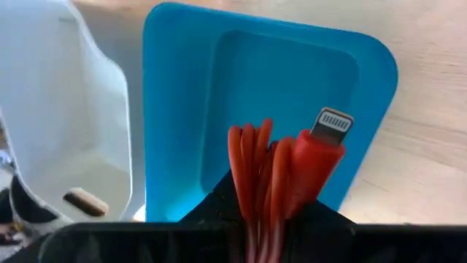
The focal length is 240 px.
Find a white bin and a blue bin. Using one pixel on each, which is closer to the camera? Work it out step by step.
White bin: pixel (63, 101), depth ~ 25.9 cm
Blue bin: pixel (238, 69), depth ~ 19.2 cm
Depths: 19.2 < 25.9
Closer to the camera: blue bin
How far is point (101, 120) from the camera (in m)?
0.30
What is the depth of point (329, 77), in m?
0.16
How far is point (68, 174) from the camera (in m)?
0.28
